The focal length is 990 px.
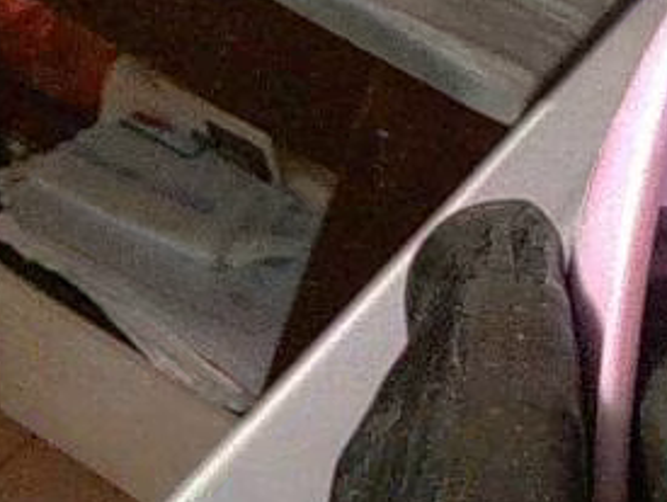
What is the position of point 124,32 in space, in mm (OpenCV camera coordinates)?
(-90, -96, 442)

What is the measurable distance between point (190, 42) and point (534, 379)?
1.247ft

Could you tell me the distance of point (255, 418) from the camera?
19.1 centimetres

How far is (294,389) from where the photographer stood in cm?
19.9

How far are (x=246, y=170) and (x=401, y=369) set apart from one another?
951mm

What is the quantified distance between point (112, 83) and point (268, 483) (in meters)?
0.917

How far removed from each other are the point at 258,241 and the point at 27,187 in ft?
0.678

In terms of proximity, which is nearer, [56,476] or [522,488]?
[522,488]

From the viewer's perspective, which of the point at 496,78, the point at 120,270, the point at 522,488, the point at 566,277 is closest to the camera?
the point at 522,488

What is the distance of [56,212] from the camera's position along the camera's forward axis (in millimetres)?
907

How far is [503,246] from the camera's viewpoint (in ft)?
0.258

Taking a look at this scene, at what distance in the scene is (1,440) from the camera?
3.353 feet

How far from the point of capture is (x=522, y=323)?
0.069m

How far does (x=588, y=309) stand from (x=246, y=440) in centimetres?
12.2

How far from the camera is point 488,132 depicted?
0.365m

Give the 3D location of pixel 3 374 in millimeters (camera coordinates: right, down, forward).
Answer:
(-321, 120, 1030)

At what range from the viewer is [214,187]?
98.0cm

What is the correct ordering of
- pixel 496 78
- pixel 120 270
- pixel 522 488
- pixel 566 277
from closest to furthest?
pixel 522 488 < pixel 566 277 < pixel 496 78 < pixel 120 270

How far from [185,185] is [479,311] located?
0.915 metres

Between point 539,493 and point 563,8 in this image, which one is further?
point 563,8

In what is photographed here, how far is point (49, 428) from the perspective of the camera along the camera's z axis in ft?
3.391

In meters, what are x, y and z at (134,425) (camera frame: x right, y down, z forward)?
(-0.180, 0.160, 0.950)
